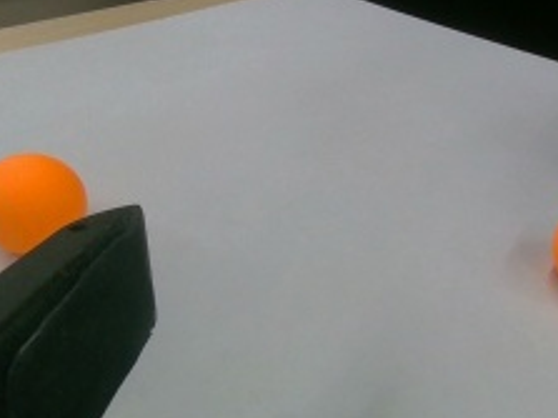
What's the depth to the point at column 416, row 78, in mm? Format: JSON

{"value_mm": 405}

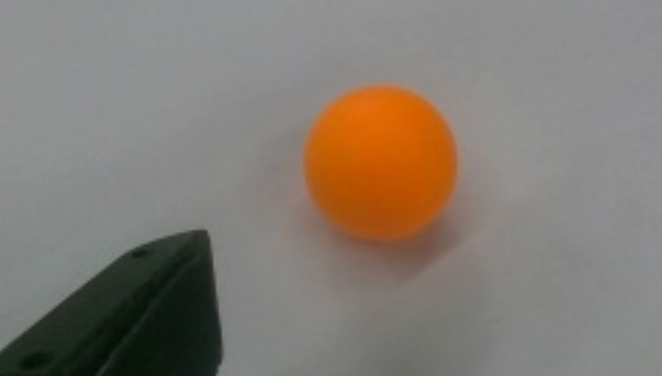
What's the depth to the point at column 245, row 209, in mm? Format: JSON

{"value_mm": 179}

